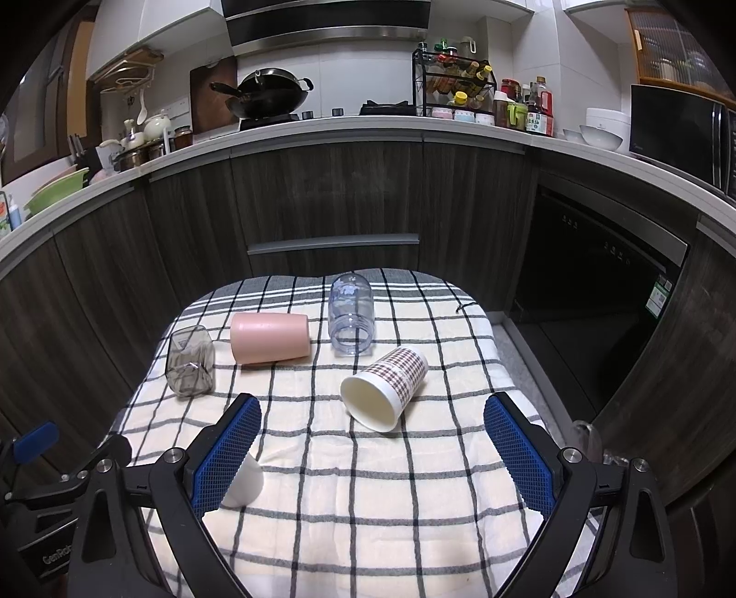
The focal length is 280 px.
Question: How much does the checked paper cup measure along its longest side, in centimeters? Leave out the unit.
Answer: 10.1

